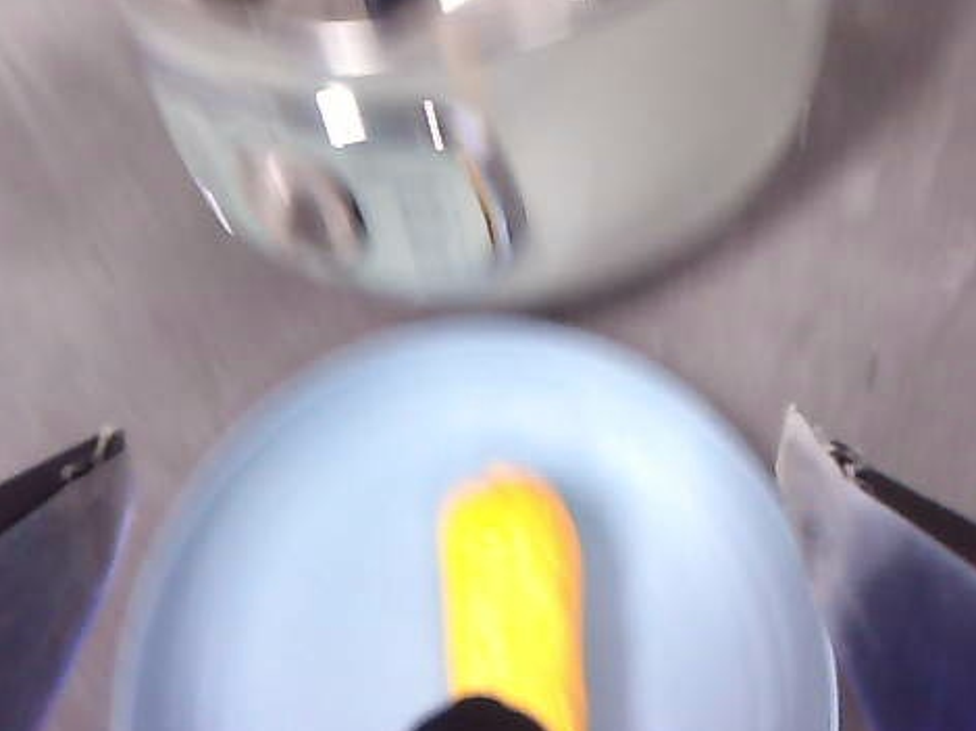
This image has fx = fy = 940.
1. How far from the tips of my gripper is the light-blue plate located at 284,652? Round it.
Approximately 0.19 m
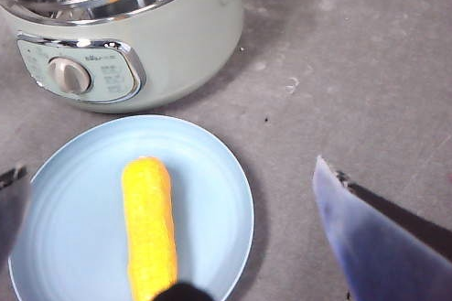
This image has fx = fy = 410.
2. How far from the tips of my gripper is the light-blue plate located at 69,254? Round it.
Approximately 0.25 m
